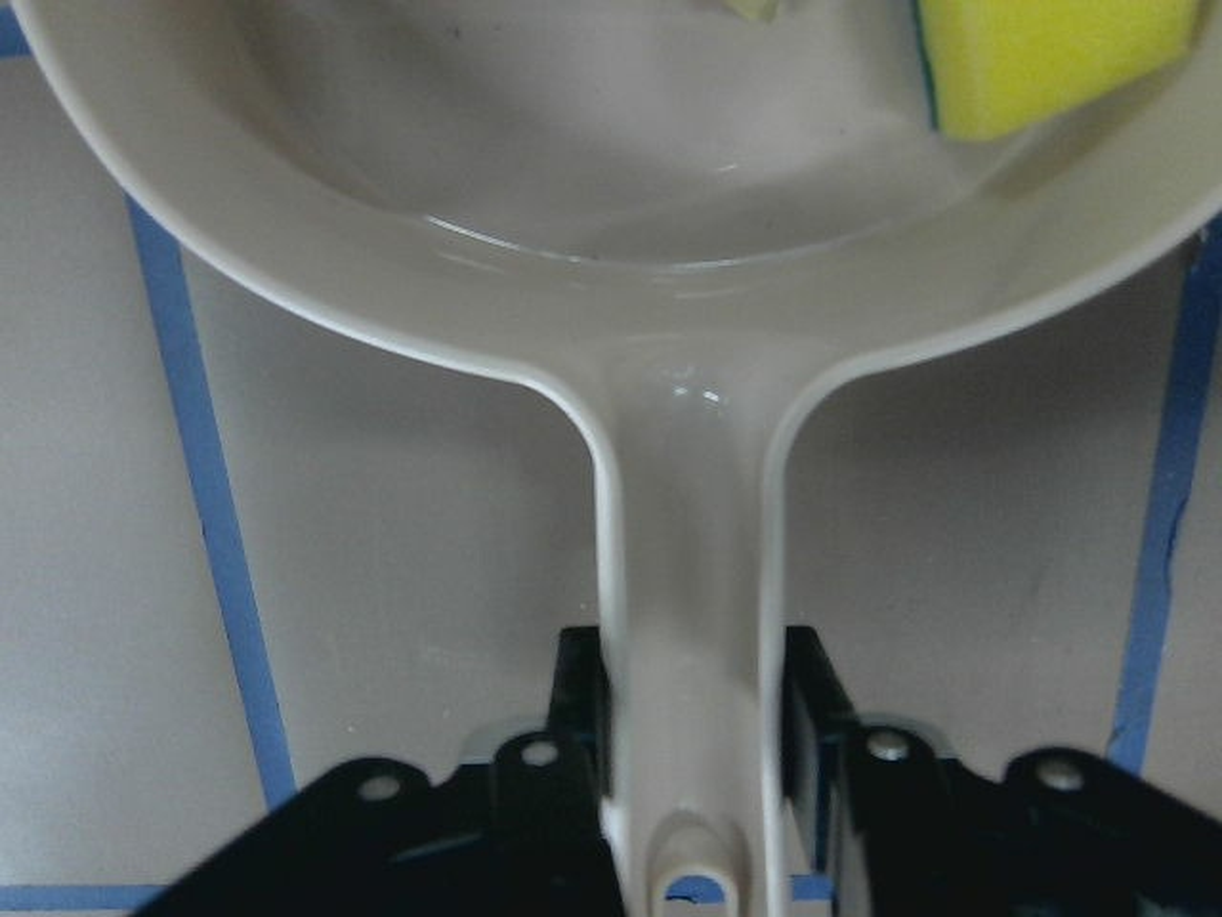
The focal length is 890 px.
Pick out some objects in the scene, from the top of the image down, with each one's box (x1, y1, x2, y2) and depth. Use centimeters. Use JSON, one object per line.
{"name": "yellow sponge", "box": [916, 0, 1199, 139], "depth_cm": 15.4}
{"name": "blue tape", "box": [0, 8, 31, 59], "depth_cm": 18.9}
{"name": "blue tape", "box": [128, 201, 296, 808], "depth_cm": 20.4}
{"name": "blue tape", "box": [1107, 218, 1222, 774], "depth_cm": 21.0}

